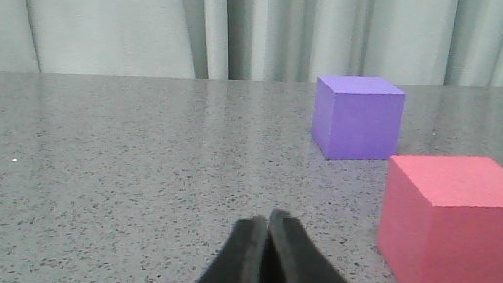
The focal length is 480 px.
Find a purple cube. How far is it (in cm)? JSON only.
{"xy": [359, 116], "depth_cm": 40.1}
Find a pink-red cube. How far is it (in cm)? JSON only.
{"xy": [462, 230], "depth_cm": 22.6}
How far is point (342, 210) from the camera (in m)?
0.330
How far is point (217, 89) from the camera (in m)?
0.600
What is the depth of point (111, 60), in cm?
63.6
